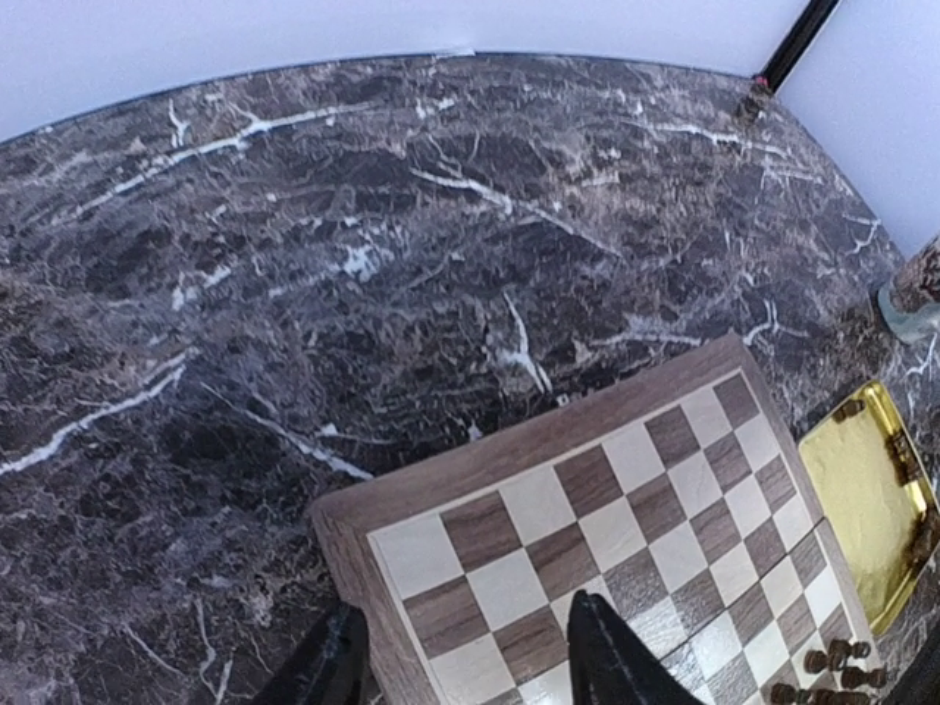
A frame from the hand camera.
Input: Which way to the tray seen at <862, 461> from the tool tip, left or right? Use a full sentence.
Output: For alignment with the tray seen at <862, 461>, the direction of travel is right.
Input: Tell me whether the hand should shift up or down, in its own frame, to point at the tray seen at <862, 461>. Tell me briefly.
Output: It's down.
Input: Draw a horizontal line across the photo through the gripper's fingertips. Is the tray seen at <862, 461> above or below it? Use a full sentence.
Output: In the photo, the tray seen at <862, 461> is above the gripper's fingertips.
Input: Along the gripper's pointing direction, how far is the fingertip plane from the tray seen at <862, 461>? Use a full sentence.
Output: Counting only the direction the gripper points, the tray seen at <862, 461> is ahead of the jaw tips by 19.6 centimetres.
